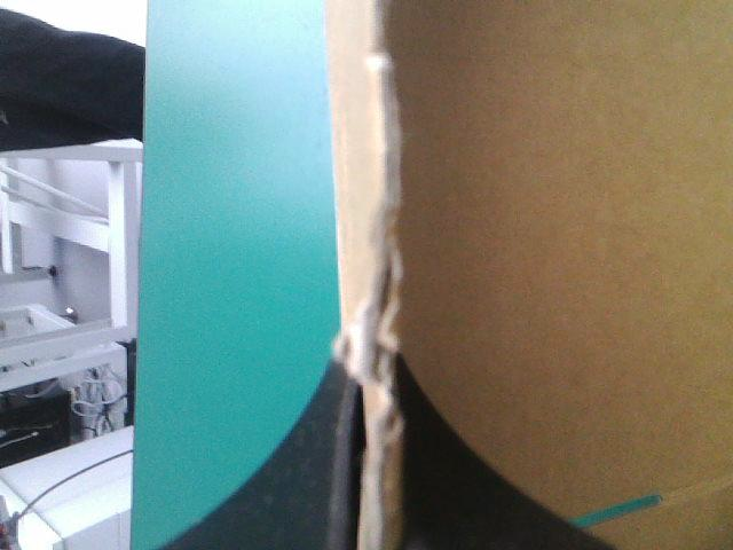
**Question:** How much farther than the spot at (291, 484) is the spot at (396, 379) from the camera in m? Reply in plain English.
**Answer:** The distance from the camera to the spot at (396, 379) minus the distance to the spot at (291, 484) comes out to 0.031 m.

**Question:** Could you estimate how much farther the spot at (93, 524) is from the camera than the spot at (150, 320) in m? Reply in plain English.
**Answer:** From the camera, the spot at (93, 524) is more distant than the spot at (150, 320) by 1.586 m.

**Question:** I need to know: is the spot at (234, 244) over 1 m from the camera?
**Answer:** no

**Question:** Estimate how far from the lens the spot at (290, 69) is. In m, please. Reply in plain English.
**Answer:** The spot at (290, 69) is at a depth of 0.384 m.

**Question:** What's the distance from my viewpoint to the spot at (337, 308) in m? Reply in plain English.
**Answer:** The spot at (337, 308) appears at a camera distance of 0.376 m.

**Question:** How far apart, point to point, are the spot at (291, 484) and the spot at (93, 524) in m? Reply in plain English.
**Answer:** The distance separating the spot at (291, 484) and the spot at (93, 524) is roughly 2.483 m.

